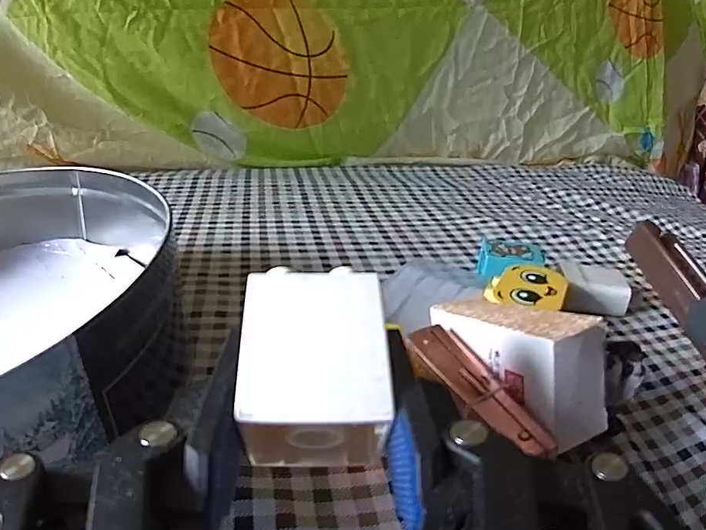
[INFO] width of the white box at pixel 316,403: 0.031 m
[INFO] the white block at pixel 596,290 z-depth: 0.254 m
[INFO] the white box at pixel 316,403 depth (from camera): 0.087 m
